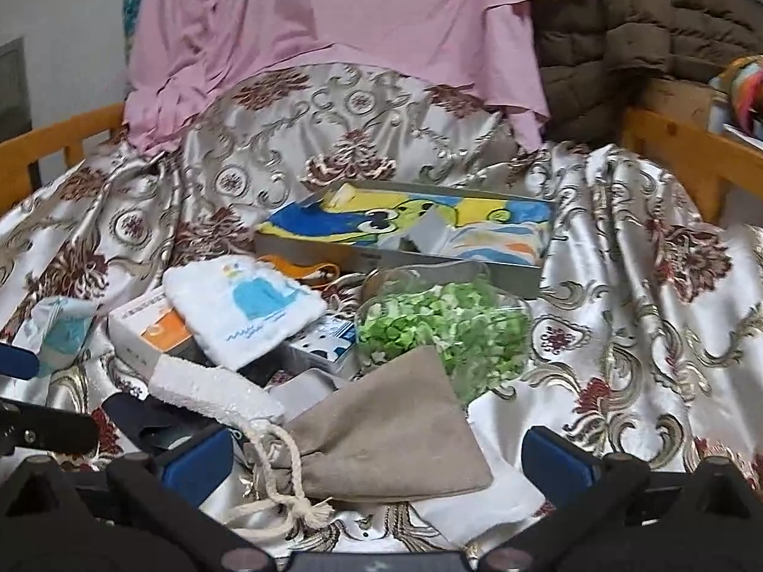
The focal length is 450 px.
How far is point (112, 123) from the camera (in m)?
0.838
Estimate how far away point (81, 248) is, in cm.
41.1
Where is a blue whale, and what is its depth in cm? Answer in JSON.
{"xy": [249, 308], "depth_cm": 35.7}
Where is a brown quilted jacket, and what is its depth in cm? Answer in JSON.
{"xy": [647, 8], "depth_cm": 53.2}
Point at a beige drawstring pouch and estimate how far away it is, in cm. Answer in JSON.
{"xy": [391, 428], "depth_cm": 27.4}
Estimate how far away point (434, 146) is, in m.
0.729
